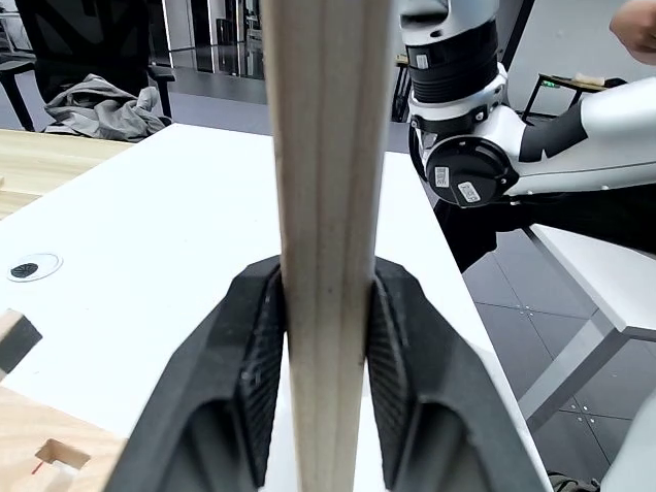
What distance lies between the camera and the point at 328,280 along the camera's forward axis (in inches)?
2.90

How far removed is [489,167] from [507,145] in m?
0.021

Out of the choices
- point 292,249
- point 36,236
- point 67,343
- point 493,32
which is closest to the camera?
point 292,249

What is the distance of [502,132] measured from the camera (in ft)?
0.863

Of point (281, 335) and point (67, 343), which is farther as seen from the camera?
point (67, 343)

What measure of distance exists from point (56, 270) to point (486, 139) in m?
0.518

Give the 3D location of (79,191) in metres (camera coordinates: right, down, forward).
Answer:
(-0.451, -0.099, 0.570)

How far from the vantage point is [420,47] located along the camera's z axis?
23.6cm

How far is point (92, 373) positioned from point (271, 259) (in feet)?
1.046

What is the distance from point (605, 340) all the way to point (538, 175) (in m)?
0.469

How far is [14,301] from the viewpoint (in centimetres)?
35.5

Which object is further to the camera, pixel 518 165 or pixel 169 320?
pixel 169 320

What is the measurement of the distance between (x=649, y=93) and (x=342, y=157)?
287 mm

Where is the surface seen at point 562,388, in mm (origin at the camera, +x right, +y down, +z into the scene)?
(474, 288, 628)

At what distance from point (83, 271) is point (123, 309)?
10.1 centimetres

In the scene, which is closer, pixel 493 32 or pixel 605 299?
pixel 493 32

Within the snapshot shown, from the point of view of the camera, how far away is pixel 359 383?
0.091 m

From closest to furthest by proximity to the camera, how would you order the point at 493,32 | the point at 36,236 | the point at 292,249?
the point at 292,249 < the point at 493,32 < the point at 36,236

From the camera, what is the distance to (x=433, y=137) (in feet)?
0.920

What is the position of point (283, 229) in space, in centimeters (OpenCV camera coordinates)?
(-1.0, -0.4, 7.0)

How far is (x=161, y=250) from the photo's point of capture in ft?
1.511

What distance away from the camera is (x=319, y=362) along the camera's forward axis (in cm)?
8.6

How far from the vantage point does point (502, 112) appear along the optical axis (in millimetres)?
267
